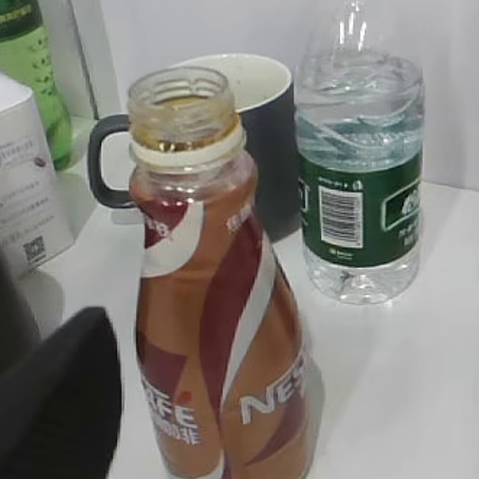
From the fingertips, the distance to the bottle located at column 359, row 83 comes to 0.190 m.
